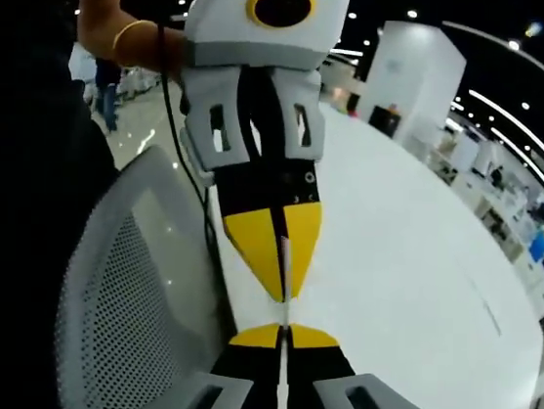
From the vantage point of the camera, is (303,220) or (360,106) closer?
(303,220)

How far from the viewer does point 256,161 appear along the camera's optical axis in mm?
102

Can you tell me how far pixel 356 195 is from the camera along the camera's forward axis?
49.7 cm

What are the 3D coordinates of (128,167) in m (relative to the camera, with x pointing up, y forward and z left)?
(0.040, 0.168, 0.143)

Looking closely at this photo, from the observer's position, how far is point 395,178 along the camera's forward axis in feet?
2.185

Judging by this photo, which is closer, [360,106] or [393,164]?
[393,164]

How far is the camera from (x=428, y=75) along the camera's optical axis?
1.475 m

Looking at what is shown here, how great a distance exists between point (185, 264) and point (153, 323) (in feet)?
0.333

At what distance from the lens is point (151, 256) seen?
0.631ft

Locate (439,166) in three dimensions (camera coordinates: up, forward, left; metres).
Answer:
(0.505, 1.812, -1.953)

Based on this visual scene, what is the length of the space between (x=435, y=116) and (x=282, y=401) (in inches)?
119.31

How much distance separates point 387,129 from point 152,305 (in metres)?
2.640

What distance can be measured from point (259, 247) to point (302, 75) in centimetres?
9.9

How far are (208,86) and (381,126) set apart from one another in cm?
261.6

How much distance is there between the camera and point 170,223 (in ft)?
0.780

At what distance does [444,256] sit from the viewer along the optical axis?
38.1cm

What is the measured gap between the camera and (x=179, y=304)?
206mm

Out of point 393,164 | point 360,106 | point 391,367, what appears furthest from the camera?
point 360,106

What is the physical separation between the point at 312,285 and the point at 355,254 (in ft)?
0.365

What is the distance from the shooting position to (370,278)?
0.984 ft

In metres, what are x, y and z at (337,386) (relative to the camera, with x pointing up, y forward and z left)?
(-0.059, 0.045, -0.021)

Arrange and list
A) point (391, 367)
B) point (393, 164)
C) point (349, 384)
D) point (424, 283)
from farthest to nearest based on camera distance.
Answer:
1. point (393, 164)
2. point (424, 283)
3. point (391, 367)
4. point (349, 384)
